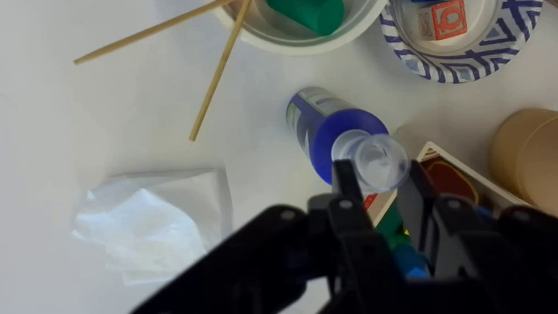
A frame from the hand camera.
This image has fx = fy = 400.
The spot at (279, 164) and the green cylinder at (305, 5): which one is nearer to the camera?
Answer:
the green cylinder at (305, 5)
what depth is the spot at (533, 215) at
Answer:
11.6 centimetres
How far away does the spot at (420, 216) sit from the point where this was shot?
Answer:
13.7 centimetres
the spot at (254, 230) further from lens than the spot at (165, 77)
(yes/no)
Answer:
no
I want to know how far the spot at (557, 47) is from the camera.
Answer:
39.5 centimetres
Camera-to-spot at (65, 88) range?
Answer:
35.6 centimetres
